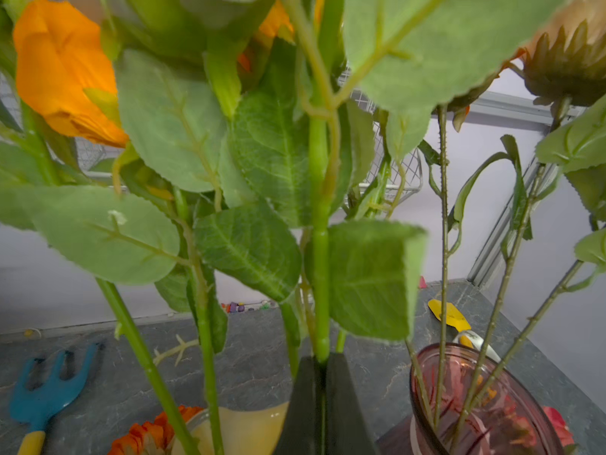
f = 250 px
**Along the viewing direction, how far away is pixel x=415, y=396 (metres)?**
about 0.178 metres

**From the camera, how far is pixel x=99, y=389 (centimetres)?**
about 35.6 centimetres

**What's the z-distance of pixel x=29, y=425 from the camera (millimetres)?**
about 316 millimetres

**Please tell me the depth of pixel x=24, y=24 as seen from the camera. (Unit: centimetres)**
about 8.8 centimetres

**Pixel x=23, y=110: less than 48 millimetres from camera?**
no

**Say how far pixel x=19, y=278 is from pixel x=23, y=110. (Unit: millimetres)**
about 427 millimetres

